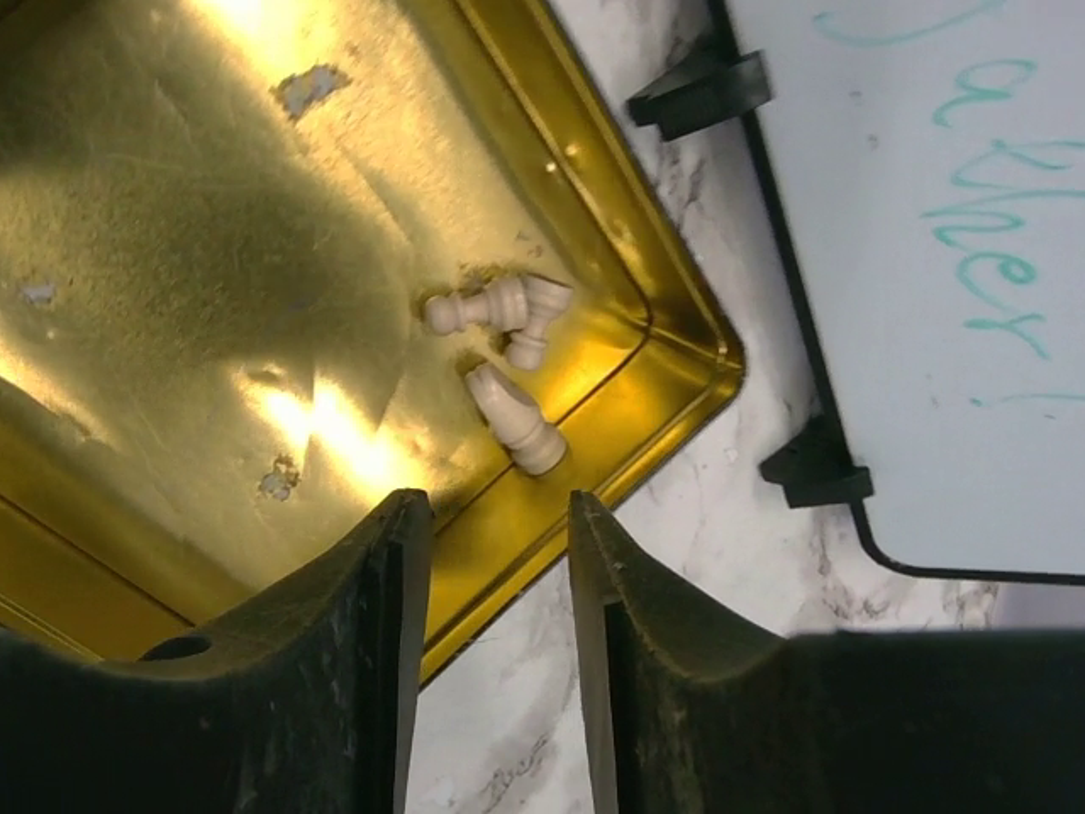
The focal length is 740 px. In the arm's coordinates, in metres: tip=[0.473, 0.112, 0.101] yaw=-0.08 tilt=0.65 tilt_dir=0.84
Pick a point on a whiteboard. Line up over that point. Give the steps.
Whiteboard: pixel (1001, 134)
Spot straight below the gripper: (392, 389)
Error right in the image ≈ 0.143 m
Error up in the image ≈ 0.069 m
Image right, in the arm's axes = (cos(yaw), sin(yaw)) = (cos(-0.08), sin(-0.08)) = (0.997, -0.080)
Image up, in the arm's axes = (-sin(yaw), cos(yaw)) = (0.080, 0.997)
Move = error right · image right + error up · image up = 0.143 · (0.997, -0.080) + 0.069 · (0.080, 0.997) = (0.148, 0.057) m
Goal = tip + move = (0.473, 0.112) + (0.148, 0.057) = (0.621, 0.169) m
Length of the move = √(0.148² + 0.057²) = 0.159 m
Lined up before moving (within 0.02 m)? 0.159 ≥ 0.02, so no
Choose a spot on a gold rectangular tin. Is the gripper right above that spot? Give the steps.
Gold rectangular tin: pixel (146, 199)
Spot straight below the gripper: (392, 389)
Error right in the image ≈ -0.056 m
Error up in the image ≈ 0.057 m
Image right, in the arm's axes = (cos(yaw), sin(yaw)) = (cos(-0.08), sin(-0.08)) = (0.997, -0.080)
Image up, in the arm's axes = (-sin(yaw), cos(yaw)) = (0.080, 0.997)
Move = error right · image right + error up · image up = -0.056 · (0.997, -0.080) + 0.057 · (0.080, 0.997) = (-0.051, 0.061) m
Goal = tip + move = (0.473, 0.112) + (-0.051, 0.061) = (0.422, 0.173) m
Length of the move = √((-0.051)² + 0.061²) = 0.080 m
Lined up (within 0.02 m)? 0.080 ≥ 0.02, so no
